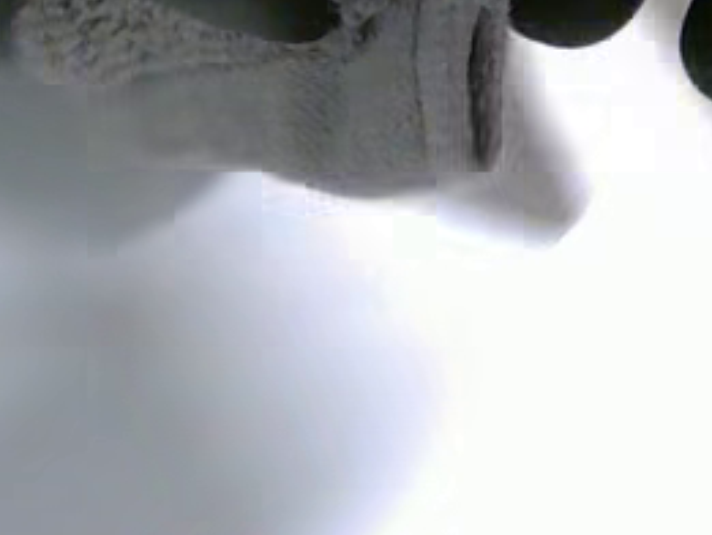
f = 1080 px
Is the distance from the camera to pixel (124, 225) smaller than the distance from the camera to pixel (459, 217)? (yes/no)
Yes

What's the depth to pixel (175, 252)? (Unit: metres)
0.263m

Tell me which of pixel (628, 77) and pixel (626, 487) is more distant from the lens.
Pixel (628, 77)

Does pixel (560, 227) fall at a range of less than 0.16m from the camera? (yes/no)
No

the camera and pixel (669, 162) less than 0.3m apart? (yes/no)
No

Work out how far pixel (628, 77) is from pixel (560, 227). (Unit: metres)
0.165m

